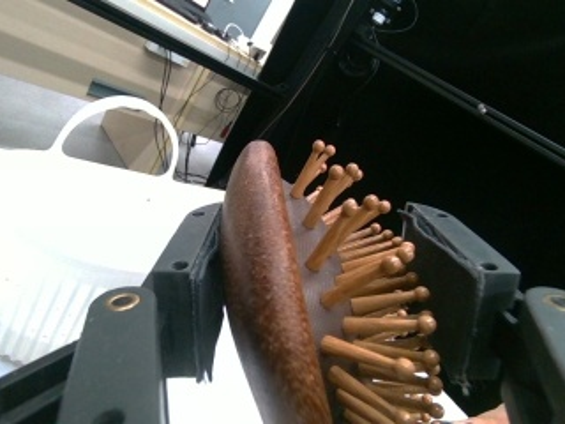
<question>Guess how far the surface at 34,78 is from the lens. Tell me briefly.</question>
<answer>About 1.24 meters from the camera.</answer>
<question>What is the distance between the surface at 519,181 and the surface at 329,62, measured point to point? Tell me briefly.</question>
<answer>Somewhere around 0.76 meters.</answer>
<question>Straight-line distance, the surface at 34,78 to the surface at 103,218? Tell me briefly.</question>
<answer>1.24 meters or so.</answer>
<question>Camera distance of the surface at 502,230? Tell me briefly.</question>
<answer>1.12 meters.</answer>
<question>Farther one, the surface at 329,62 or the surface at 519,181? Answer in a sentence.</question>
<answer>The surface at 329,62 is deeper.</answer>
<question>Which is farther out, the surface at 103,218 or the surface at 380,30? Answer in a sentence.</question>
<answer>The surface at 380,30, it's more distant.</answer>
